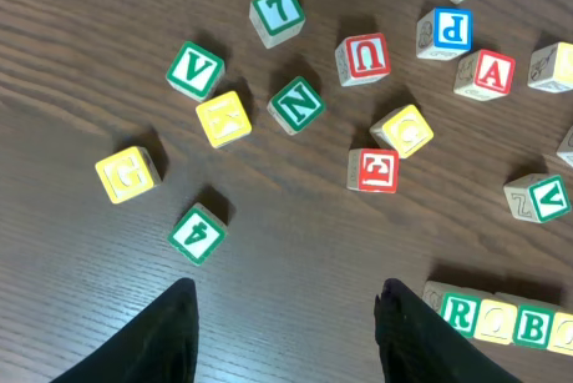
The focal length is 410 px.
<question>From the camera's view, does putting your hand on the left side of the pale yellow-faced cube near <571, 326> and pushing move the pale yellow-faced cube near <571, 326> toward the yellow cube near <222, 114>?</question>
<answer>no</answer>
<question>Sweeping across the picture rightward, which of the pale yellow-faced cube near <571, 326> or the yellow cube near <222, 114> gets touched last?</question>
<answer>the pale yellow-faced cube</answer>
